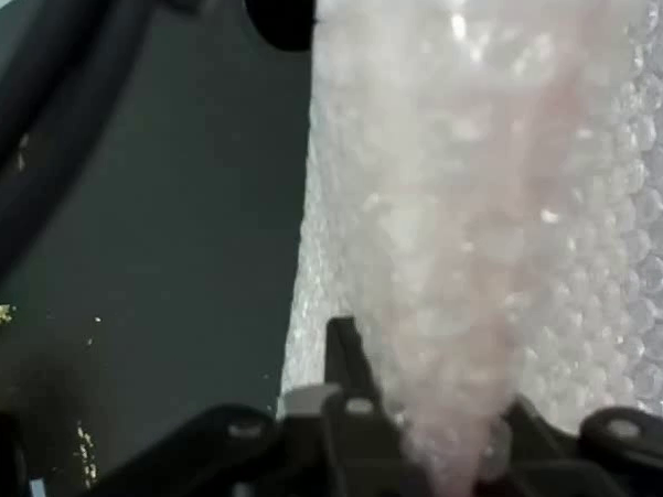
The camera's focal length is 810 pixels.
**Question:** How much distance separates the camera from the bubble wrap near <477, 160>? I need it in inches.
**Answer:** 5.7 inches

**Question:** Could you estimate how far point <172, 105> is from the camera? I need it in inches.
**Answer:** 16.1 inches

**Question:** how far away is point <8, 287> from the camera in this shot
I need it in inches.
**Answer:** 20.3 inches

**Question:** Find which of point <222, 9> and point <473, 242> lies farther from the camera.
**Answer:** Point <222, 9>

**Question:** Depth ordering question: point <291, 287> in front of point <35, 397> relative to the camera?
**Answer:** Yes

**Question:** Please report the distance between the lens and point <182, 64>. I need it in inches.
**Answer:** 15.8 inches

